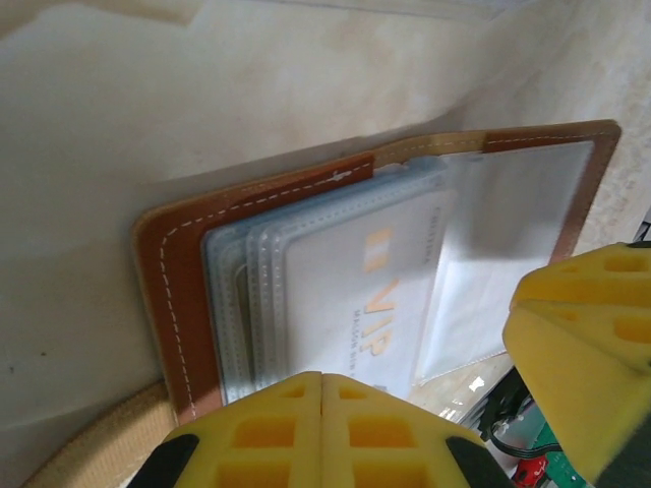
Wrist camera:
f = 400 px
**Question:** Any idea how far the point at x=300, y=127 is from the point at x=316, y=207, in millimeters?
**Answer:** 17 mm

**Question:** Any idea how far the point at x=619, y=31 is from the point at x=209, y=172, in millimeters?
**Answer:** 203 mm

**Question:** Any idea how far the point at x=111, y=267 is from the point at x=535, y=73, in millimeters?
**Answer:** 150 mm

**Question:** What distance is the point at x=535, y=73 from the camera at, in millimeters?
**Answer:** 142 mm

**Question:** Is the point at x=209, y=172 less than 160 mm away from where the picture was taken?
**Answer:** yes

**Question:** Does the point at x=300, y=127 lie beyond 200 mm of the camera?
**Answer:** no

